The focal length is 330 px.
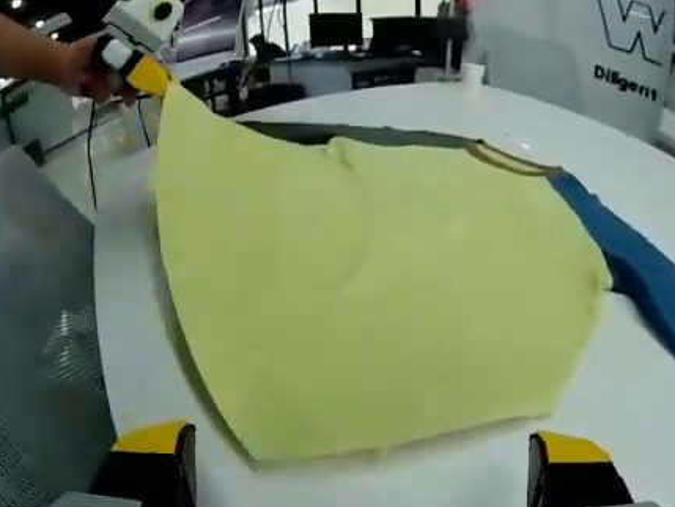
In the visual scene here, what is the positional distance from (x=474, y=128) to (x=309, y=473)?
1.799 ft

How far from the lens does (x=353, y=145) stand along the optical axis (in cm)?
40.8

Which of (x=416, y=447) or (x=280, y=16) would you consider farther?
(x=280, y=16)

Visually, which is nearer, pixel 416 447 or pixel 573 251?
pixel 416 447

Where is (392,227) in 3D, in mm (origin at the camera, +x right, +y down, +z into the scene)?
(43, -21, 259)

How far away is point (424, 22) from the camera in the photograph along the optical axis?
9.443ft

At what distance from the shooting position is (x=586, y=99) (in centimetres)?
178.7

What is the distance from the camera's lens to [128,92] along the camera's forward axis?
261 millimetres

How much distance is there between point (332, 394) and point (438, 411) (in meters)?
0.051

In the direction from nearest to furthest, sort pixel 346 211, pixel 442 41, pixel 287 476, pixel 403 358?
pixel 287 476 < pixel 403 358 < pixel 346 211 < pixel 442 41

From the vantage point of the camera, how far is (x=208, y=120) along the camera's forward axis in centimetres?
25.2

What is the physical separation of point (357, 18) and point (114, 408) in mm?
3381

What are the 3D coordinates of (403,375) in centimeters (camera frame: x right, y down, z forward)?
(3.2, 6.0, 15.3)

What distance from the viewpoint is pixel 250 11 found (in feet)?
16.261

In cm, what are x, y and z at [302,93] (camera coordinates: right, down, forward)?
(-29.0, -129.9, 247.5)

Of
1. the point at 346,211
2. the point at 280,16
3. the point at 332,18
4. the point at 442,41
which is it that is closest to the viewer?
the point at 346,211

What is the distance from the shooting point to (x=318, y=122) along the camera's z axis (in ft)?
1.814

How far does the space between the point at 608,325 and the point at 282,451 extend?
0.690 ft

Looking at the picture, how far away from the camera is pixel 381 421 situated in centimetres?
13.5

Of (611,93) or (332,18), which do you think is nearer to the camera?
(611,93)

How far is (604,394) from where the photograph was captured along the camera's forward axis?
0.411 ft

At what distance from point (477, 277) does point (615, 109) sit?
8.569 ft

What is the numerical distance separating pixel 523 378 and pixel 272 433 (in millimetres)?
127
